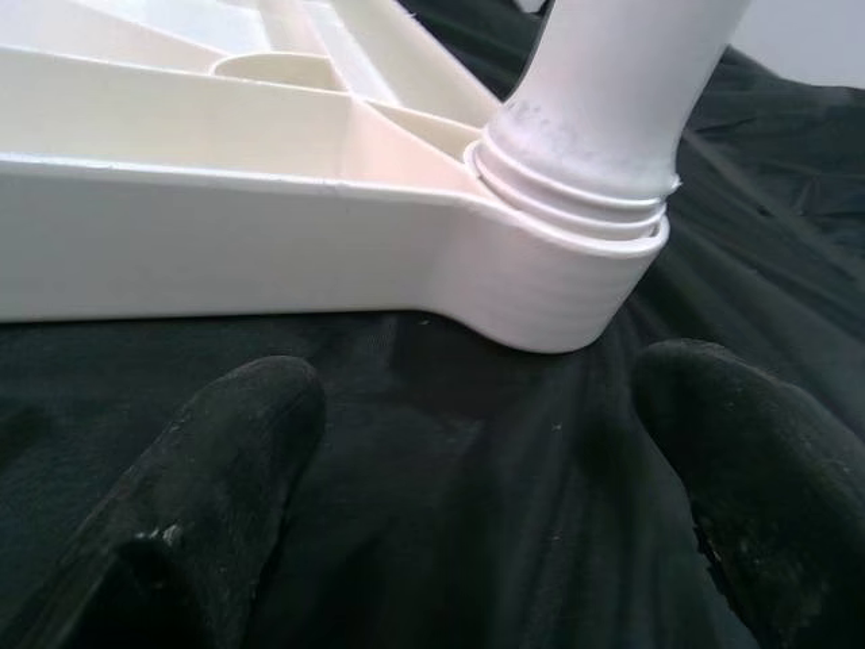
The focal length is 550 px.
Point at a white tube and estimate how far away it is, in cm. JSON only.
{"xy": [577, 149], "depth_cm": 12.1}
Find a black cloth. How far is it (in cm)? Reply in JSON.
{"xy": [488, 500], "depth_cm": 11.2}
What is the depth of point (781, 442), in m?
0.067
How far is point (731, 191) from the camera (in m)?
0.352
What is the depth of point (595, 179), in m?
0.122
